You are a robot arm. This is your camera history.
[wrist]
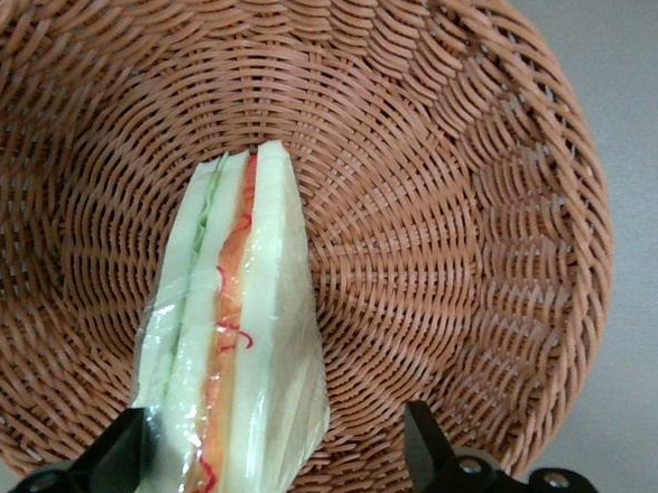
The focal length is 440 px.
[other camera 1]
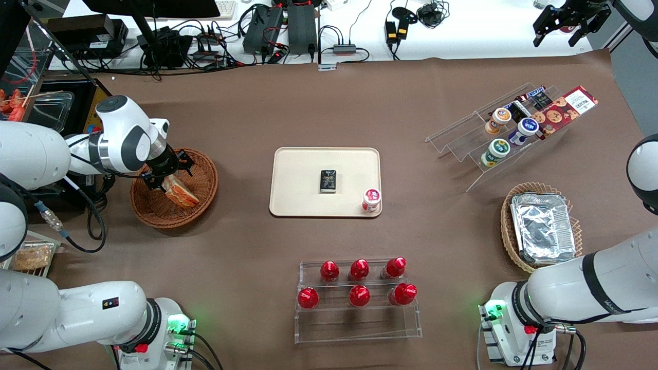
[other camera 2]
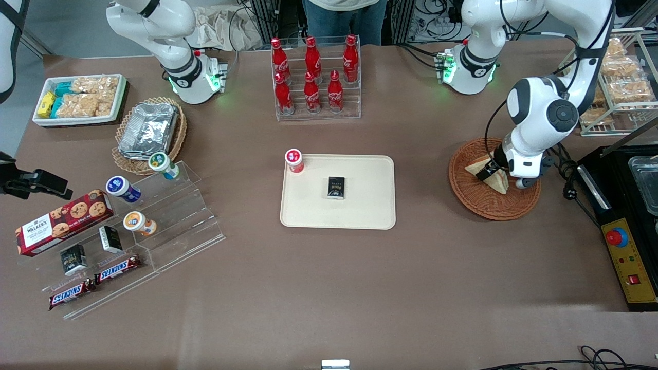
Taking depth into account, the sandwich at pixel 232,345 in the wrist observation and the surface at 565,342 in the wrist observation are 13.2 cm apart.
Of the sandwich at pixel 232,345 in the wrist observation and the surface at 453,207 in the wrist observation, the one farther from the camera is the surface at 453,207 in the wrist observation.
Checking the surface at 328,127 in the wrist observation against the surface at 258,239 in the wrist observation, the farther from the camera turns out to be the surface at 328,127 in the wrist observation.
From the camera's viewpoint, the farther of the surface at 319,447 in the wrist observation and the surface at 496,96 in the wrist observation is the surface at 319,447 in the wrist observation.
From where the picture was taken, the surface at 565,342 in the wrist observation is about 17.3 cm away.
